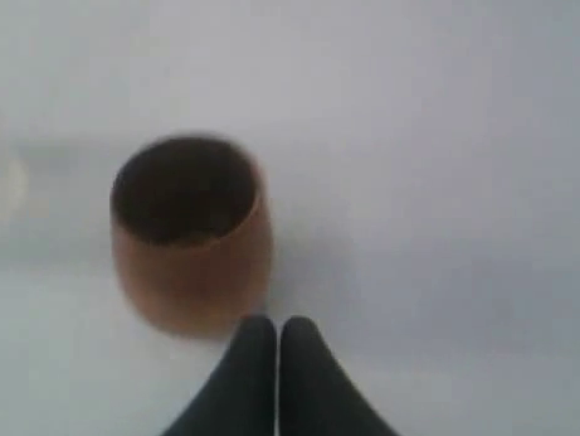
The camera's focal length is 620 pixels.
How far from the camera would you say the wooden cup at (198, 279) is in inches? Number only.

9.8

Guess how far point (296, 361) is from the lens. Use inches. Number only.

3.8

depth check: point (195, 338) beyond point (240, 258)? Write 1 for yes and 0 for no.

1

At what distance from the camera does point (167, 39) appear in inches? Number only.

17.8

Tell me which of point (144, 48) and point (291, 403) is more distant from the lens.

point (144, 48)

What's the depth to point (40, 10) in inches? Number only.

18.6

